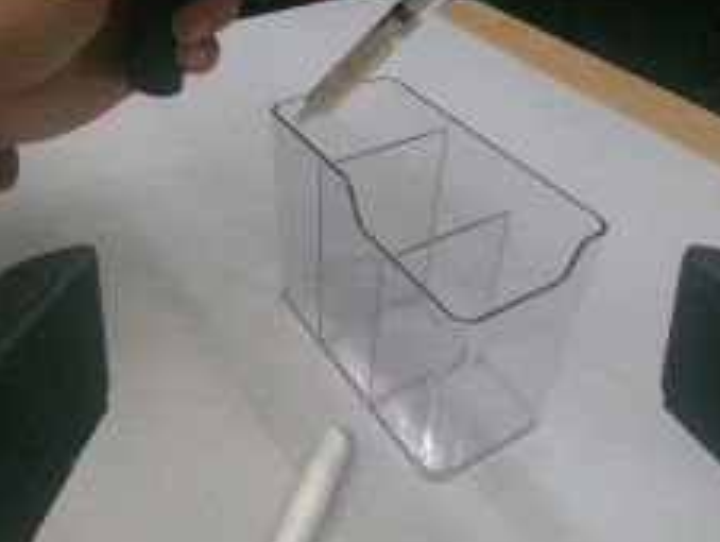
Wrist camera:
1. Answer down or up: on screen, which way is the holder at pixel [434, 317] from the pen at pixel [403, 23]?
down
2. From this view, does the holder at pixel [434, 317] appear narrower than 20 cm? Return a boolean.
True
